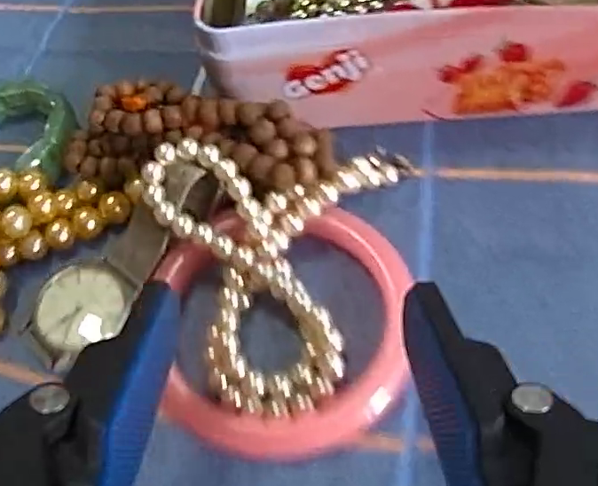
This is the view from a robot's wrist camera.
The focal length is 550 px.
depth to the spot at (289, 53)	16.1cm
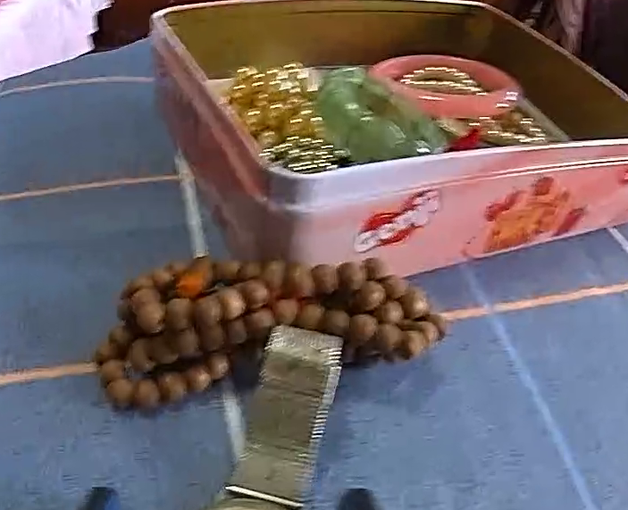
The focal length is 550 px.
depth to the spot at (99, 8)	170.0cm
